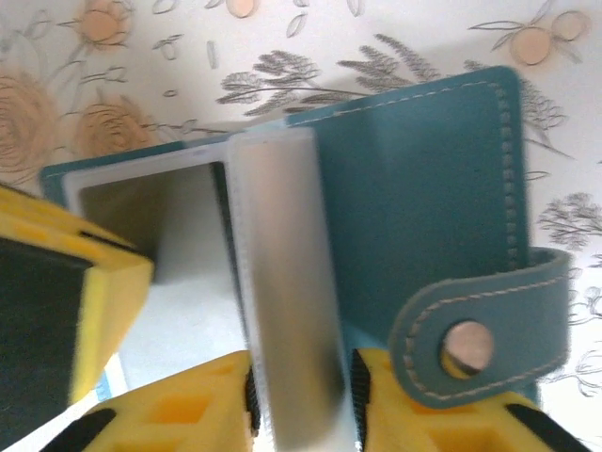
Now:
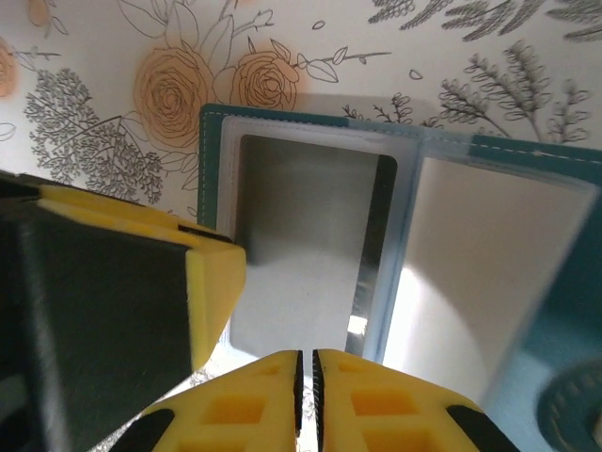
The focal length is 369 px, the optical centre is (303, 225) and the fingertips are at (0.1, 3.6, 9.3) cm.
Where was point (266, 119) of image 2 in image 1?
[106, 165]
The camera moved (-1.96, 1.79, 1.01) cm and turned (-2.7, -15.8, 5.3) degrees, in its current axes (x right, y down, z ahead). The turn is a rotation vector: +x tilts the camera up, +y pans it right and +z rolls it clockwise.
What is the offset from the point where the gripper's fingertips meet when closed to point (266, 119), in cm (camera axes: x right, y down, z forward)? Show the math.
Match in image 1: (106, 165)
Lens distortion: small
Corrected for the turn = (106, 165) rotated by (2.7, 15.8, -5.3) degrees = (217, 166)
Disparity in x = 217 − 266 = -49 px
Pixels from centre = 217 − 303 = -86 px
Depth = (focal length × move right − pixels from centre × move ahead) ÷ disparity = (369 × (-1.96) − (-86) × 1.01) ÷ (-49) = (-723.24 − (-86.86)) ÷ (-49) = -636.38 ÷ (-49) = 13.0 cm
Right of the camera = (x − centre x) × depth ÷ focal length = (266 − 303) × 13.0 ÷ 369 = -1.3 cm
Down from the camera = (y − centre y) × depth ÷ focal length = (119 − 225) × 13.0 ÷ 369 = -3.7 cm
Offset = (right, down, depth) − fingertips = (-1.3, -3.7, 13.0) − (0.1, 3.6, 9.3) = (-1.4, -7.3, 3.7) cm
Between the fingers? no
